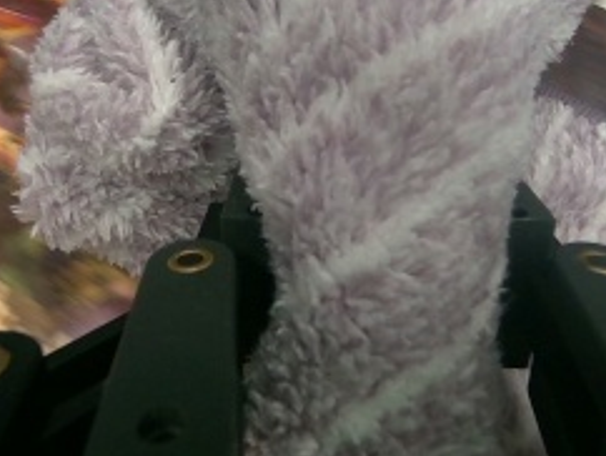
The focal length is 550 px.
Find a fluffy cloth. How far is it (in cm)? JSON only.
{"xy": [379, 108], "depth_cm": 6.2}
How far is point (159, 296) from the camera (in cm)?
6.3
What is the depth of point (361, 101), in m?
0.062
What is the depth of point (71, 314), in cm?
10.4
